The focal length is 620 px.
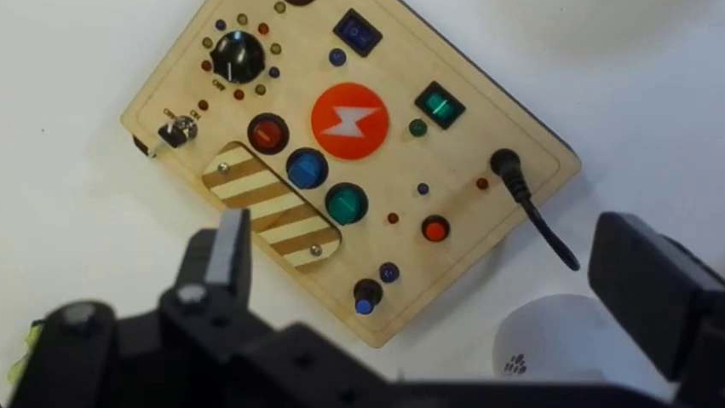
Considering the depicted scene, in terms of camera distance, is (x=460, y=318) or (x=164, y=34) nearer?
(x=164, y=34)

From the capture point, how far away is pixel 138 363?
10.9 centimetres

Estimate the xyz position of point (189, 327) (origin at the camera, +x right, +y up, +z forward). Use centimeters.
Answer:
(-3.0, -2.1, 10.7)

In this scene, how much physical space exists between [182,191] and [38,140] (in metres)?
0.103

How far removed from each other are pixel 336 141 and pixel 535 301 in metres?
0.146

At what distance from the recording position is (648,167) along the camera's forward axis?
1.095 ft

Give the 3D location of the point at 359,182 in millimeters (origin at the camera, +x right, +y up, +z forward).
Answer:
(-2, 11, 327)

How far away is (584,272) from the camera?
35.6 cm

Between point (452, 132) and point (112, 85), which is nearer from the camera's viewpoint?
point (452, 132)

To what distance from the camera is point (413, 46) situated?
0.299 meters

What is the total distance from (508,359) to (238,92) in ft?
0.655

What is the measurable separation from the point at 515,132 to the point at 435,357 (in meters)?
0.151

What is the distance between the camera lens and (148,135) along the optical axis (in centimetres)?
33.4

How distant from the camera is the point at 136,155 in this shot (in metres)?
0.375

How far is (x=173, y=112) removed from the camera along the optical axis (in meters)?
0.328

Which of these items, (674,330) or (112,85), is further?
(112,85)

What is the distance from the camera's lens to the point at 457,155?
0.315m
